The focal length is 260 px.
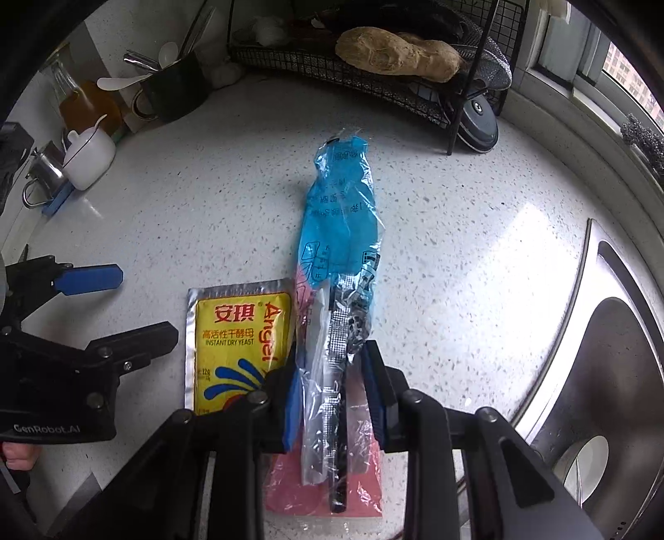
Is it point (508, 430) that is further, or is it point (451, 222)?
point (451, 222)

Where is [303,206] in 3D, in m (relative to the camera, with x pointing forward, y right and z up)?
(0.154, -0.018, 0.049)

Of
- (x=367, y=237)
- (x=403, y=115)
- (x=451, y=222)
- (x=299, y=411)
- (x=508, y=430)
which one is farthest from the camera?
(x=403, y=115)

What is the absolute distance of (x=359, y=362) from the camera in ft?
0.337

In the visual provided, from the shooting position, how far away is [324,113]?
200 mm

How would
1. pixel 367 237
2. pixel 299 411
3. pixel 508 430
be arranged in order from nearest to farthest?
pixel 508 430
pixel 299 411
pixel 367 237

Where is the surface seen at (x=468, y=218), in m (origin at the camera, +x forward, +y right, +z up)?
(0.143, 0.090, 0.043)

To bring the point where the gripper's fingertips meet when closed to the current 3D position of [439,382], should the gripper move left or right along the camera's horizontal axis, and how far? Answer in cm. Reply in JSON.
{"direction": "right", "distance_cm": 5.2}

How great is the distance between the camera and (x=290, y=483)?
0.076 meters

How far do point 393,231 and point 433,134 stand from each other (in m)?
0.118

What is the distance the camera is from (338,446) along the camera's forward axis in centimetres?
8.4

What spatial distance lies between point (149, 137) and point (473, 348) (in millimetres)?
427

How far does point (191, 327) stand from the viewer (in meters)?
0.129

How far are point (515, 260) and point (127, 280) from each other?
278 mm

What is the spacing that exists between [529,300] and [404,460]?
0.385 ft

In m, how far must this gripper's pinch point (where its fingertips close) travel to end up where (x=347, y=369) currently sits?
0.029

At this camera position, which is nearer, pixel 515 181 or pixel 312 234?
pixel 312 234

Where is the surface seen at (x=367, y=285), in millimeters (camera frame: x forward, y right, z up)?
(116, 17, -1)

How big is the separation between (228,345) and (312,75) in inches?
10.80

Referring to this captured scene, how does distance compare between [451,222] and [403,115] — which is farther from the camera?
[403,115]

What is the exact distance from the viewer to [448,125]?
0.494 feet

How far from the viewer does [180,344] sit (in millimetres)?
126

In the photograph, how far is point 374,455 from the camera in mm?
82

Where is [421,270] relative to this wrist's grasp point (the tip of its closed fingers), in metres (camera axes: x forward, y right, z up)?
(0.003, 0.048, 0.044)

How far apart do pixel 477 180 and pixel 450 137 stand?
0.039m

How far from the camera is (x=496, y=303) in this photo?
120mm

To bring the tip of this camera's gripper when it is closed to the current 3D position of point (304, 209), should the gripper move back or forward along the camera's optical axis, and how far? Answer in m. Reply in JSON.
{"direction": "forward", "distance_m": 0.023}
